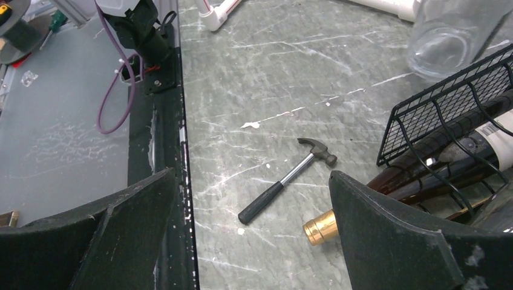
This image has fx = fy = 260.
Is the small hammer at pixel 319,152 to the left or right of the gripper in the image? right
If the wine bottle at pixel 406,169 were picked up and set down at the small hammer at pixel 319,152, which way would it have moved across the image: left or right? left
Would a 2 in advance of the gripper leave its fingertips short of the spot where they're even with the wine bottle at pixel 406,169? yes
